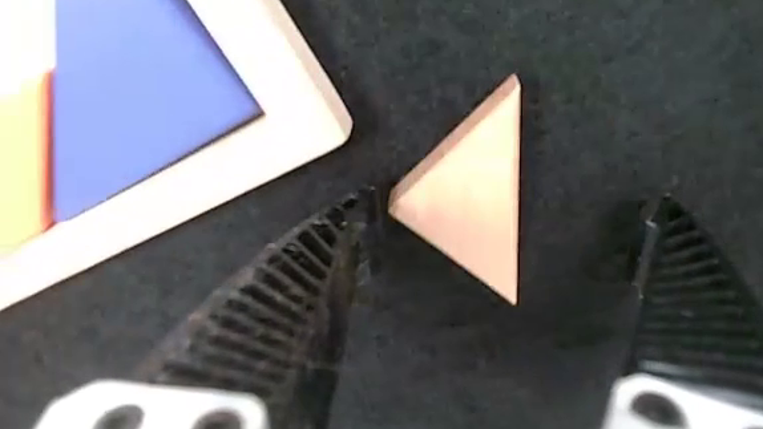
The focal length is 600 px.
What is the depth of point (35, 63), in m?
0.11
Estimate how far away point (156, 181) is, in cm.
12.5
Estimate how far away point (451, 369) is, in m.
0.15
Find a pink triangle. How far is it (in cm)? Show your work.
Position in the image: (472, 198)
Endpoints: (394, 188), (520, 190)
Size in the image = √((520 - 394)² + (190 - 188)²) = 126 px
True size ≈ 2.6 cm
Depth = focal length × true size / size in the image = 600 × 2.6 / 126 = 12.4 cm
